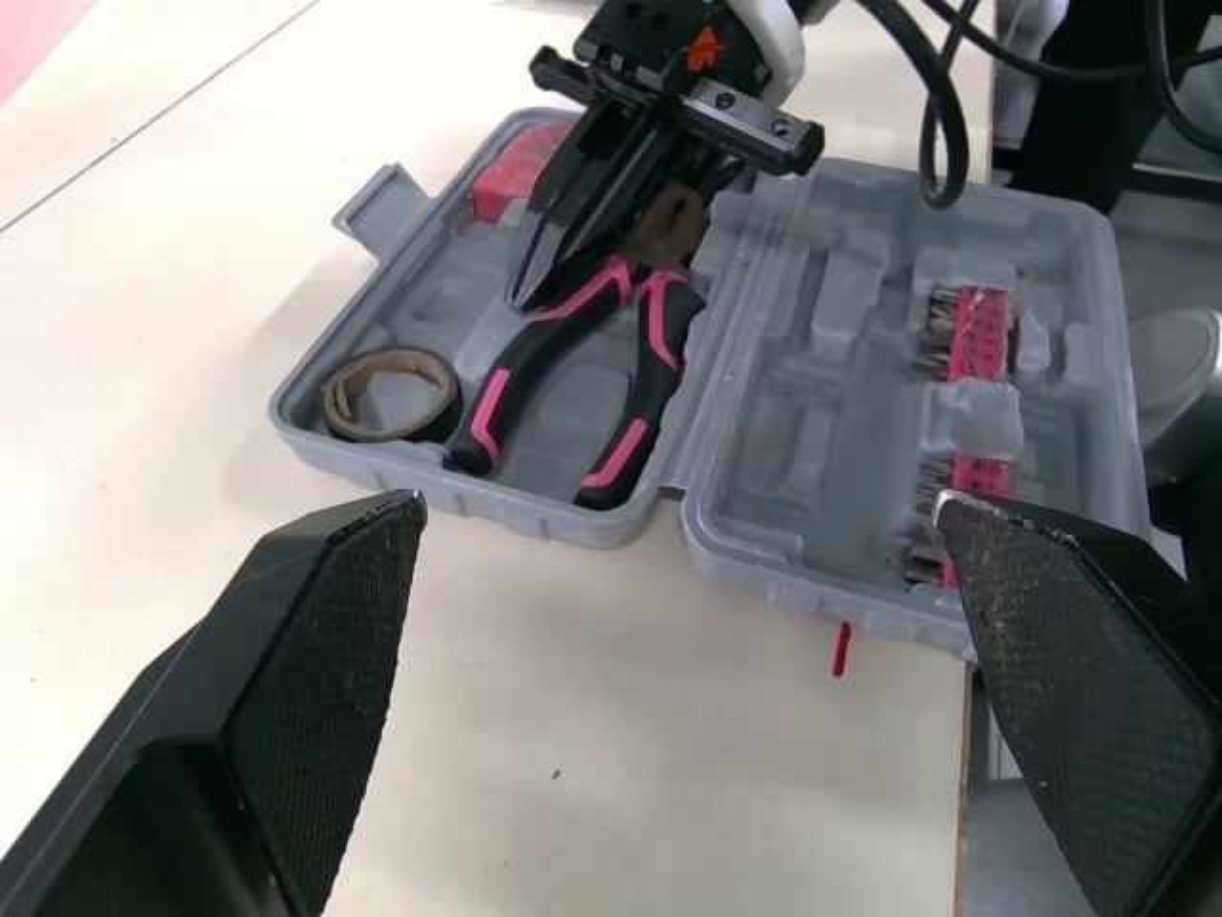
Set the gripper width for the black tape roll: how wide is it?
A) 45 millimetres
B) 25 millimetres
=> A) 45 millimetres
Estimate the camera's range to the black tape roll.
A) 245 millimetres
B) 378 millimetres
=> A) 245 millimetres
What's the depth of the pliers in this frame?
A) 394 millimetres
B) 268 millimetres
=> B) 268 millimetres
